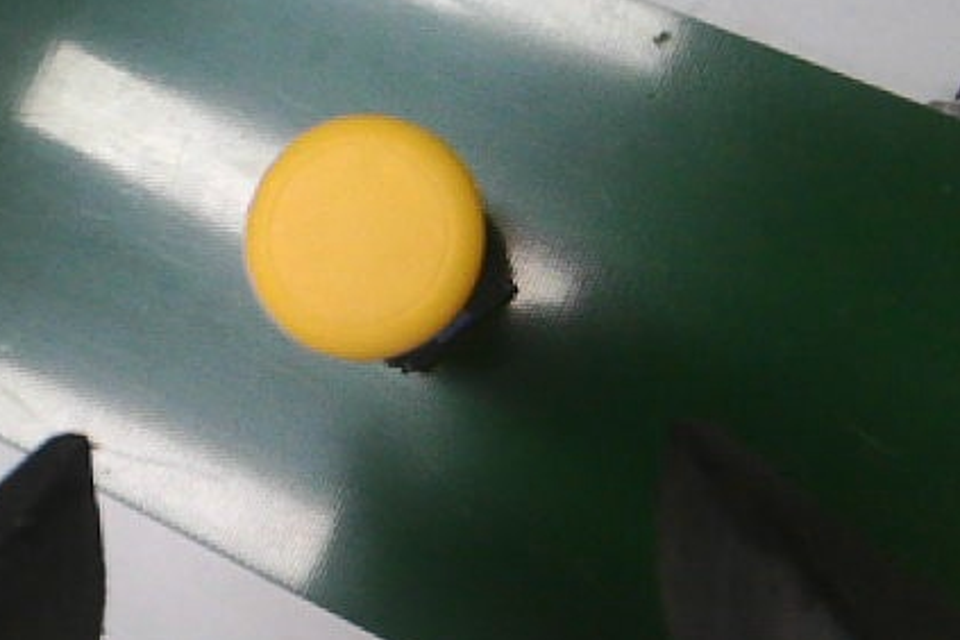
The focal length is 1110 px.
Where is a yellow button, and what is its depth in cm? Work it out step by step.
Location: (366, 219)
Endpoints: (327, 353), (405, 121)
Span in pixels = √((405 - 327)² + (353 - 121)²) = 245 px
Physical span ≈ 3.6 cm
Depth = focal length × physical span / span in pixels = 1110 × 3.6 / 245 = 16.3 cm
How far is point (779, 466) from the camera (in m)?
0.23
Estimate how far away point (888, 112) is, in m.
0.23
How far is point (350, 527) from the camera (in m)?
0.24
